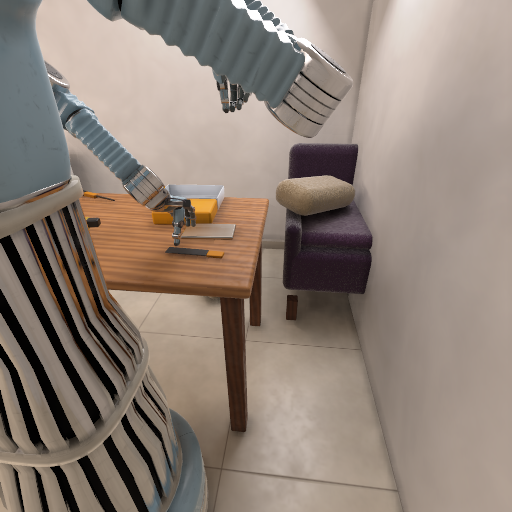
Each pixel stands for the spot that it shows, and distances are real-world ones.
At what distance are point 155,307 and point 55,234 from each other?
1.43m

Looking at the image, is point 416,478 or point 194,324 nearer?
point 416,478

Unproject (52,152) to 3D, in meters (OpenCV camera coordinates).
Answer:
(-0.271, -0.138, 0.388)

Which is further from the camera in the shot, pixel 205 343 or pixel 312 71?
pixel 205 343

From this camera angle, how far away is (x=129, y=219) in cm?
112.9

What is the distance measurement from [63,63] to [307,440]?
2.62 meters

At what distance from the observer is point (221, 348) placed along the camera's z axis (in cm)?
149.7

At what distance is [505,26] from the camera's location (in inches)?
23.00

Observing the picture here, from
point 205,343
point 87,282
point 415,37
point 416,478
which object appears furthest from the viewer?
point 205,343

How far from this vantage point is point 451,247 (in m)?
0.73

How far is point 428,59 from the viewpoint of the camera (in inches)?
35.93

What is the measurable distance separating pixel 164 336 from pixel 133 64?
174.5cm

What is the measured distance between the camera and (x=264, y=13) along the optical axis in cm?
44.1

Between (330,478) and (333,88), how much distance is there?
117.4 centimetres

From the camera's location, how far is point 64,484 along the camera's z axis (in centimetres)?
54.0

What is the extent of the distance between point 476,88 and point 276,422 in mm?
1238

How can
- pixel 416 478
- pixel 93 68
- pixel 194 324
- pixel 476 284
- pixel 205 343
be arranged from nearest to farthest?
pixel 476 284, pixel 416 478, pixel 205 343, pixel 194 324, pixel 93 68

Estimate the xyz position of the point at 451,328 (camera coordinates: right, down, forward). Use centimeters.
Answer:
(48.0, 17.8, 71.5)

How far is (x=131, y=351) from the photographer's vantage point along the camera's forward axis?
603 millimetres

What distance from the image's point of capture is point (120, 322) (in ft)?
1.89

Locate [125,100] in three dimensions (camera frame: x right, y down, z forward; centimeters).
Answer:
(-90.4, -107.7, 201.7)

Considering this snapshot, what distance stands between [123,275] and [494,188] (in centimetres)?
89.1

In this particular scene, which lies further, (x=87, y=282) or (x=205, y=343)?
(x=205, y=343)
